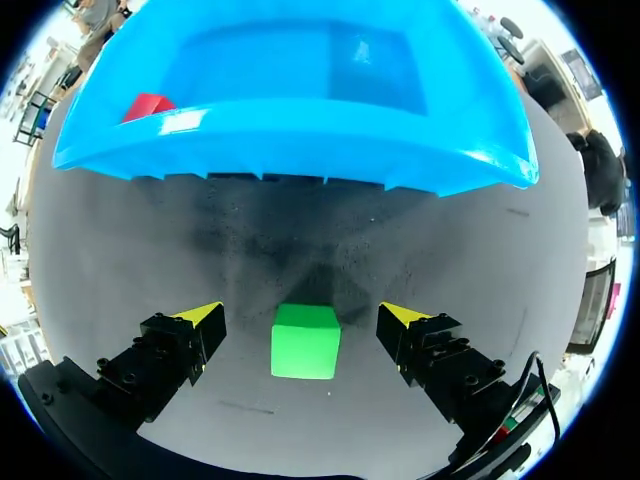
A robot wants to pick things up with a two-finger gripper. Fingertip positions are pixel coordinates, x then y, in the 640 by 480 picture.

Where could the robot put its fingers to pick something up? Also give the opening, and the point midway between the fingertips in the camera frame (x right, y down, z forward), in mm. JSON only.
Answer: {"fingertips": [[258, 328], [354, 335]], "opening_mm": 52, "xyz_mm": [-1, 54, 104]}

